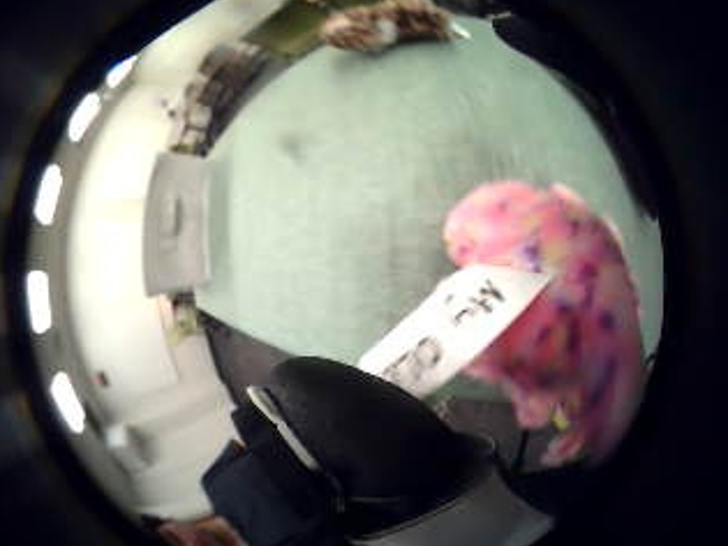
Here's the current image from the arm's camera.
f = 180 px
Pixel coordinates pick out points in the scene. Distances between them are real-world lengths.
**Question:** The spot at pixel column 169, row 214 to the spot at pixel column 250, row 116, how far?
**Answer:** The 3D distance between the spot at pixel column 169, row 214 and the spot at pixel column 250, row 116 comes to 10.3in.

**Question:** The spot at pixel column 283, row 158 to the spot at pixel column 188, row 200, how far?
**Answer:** The 3D distance between the spot at pixel column 283, row 158 and the spot at pixel column 188, row 200 comes to 11.1in.

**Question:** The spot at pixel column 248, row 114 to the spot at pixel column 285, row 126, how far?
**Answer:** The 3D distance between the spot at pixel column 248, row 114 and the spot at pixel column 285, row 126 comes to 6.2in.

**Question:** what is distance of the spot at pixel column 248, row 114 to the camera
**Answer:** The spot at pixel column 248, row 114 is at a depth of 8.6in.

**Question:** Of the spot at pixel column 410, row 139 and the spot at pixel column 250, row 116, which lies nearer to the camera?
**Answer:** Looking at the spot at pixel column 410, row 139 and the spot at pixel column 250, row 116, the camera sits closer to the spot at pixel column 410, row 139.

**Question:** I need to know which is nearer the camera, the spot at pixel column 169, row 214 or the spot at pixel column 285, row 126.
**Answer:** Between the spot at pixel column 169, row 214 and the spot at pixel column 285, row 126, the one more in the foreground is the spot at pixel column 285, row 126.

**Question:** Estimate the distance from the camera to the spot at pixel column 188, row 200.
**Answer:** The spot at pixel column 188, row 200 is at a depth of 9.7in.

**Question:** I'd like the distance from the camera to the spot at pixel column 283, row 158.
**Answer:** Seen from the camera, the spot at pixel column 283, row 158 lies at a depth of 7.4in.

